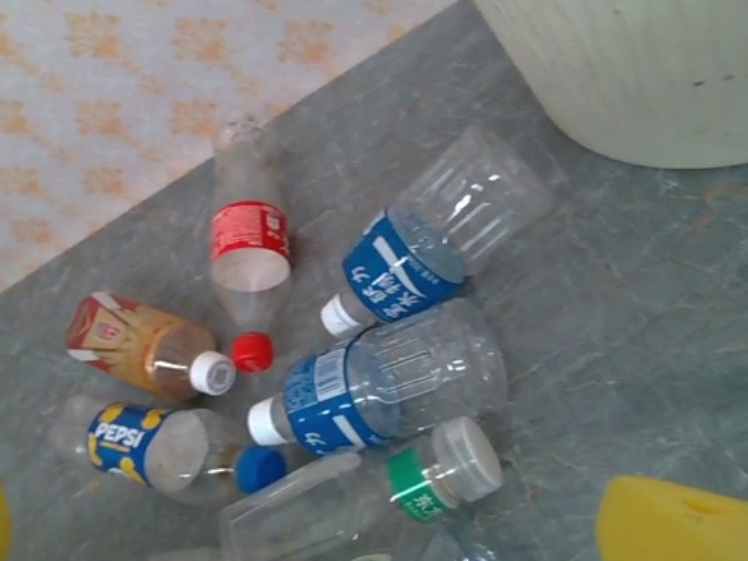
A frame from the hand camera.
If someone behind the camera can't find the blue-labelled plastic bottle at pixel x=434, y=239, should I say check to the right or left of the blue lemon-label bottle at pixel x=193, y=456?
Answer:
right
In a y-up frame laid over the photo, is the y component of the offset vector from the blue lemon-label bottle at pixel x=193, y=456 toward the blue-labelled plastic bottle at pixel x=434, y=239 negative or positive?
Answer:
positive
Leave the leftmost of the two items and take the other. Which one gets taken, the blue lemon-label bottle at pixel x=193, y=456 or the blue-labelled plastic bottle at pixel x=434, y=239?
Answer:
the blue-labelled plastic bottle
